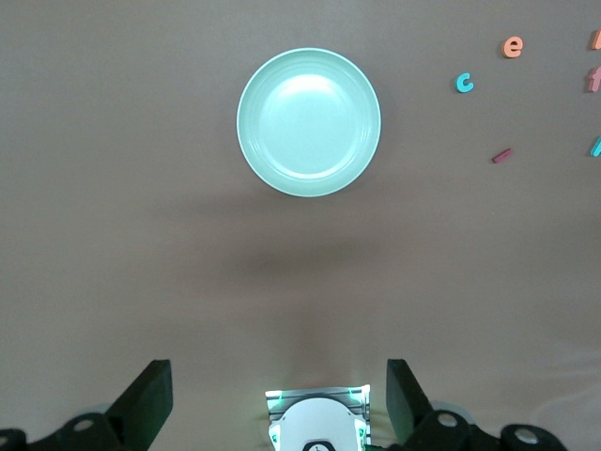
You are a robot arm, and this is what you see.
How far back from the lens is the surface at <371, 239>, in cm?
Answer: 58 centimeters
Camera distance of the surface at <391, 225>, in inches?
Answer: 23 inches
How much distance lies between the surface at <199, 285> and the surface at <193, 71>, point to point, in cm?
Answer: 33 centimeters
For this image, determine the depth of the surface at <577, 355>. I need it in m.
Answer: 0.67 meters
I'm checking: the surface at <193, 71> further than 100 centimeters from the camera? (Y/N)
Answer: N
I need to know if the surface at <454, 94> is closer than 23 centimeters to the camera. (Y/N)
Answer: N
